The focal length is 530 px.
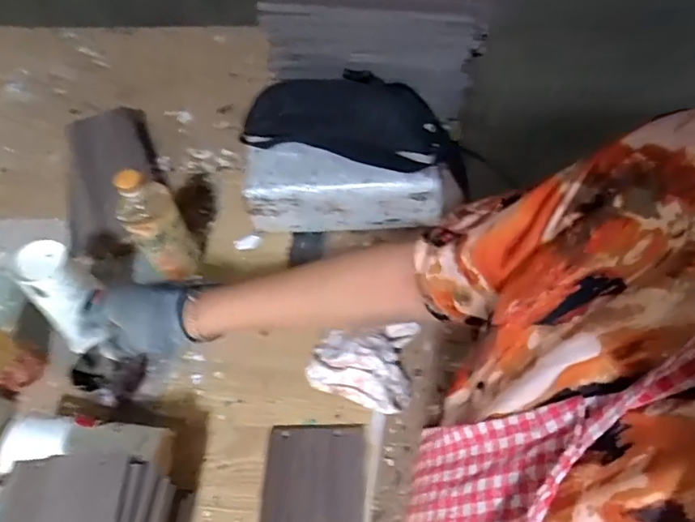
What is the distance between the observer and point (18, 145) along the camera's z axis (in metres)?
1.020

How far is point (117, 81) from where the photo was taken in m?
1.145

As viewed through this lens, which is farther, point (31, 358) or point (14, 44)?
point (14, 44)

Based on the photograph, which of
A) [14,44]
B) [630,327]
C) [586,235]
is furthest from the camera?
[14,44]

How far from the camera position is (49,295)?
65.9 cm

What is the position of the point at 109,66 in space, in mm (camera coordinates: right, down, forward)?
(-523, -427, 1161)

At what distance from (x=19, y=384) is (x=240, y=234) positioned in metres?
0.374

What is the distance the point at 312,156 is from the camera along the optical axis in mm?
794

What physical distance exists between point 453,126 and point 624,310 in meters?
0.797

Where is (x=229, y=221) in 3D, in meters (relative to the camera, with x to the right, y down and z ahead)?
(-0.200, -0.067, 0.895)

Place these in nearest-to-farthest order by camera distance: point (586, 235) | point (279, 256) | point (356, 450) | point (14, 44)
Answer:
point (586, 235)
point (356, 450)
point (279, 256)
point (14, 44)

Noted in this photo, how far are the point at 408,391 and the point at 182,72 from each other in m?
0.840

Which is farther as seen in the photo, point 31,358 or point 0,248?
point 0,248

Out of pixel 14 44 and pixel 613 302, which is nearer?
pixel 613 302

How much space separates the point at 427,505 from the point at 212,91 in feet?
3.357

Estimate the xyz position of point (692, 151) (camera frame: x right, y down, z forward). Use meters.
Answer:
(0.136, -0.043, 0.208)

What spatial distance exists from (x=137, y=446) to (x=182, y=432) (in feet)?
0.236

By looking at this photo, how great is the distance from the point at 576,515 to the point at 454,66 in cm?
73.3

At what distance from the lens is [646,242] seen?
22.0 centimetres

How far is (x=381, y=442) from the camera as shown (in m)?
0.631

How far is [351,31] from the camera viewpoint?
30.20 inches

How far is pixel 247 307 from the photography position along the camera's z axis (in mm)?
512

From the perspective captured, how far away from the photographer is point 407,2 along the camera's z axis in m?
0.741
